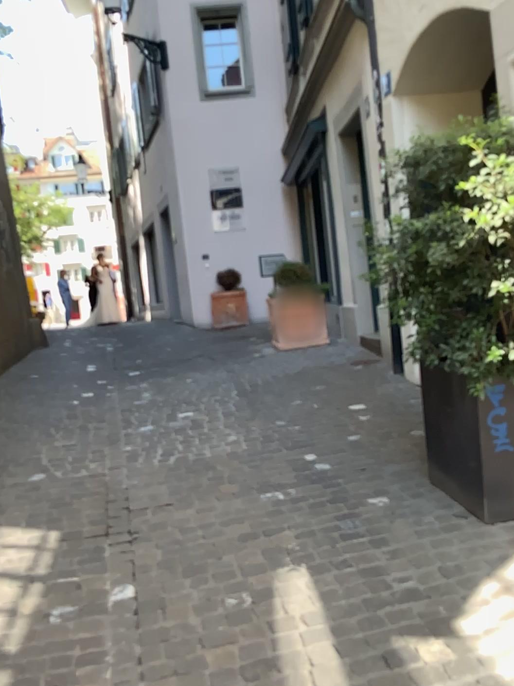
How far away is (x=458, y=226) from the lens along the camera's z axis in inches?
114

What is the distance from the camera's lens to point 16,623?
2663 millimetres

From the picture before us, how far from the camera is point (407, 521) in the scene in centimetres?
319

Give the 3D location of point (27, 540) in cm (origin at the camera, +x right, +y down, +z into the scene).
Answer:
(-101, 87, 341)

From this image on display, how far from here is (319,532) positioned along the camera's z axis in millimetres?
3200

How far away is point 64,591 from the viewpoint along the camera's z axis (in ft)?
9.48

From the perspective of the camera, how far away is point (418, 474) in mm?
3770

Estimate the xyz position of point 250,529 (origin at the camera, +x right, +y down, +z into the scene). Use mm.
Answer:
(-28, 814, 3344)

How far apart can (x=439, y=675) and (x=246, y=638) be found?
2.09 ft

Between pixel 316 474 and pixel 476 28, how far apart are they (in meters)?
2.72

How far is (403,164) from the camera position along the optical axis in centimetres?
339

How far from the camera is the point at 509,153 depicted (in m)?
3.12

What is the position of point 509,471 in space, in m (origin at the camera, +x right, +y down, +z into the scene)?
(1.02, 0.51, 3.07)

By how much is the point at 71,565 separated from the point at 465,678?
66.0 inches

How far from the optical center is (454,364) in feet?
10.4
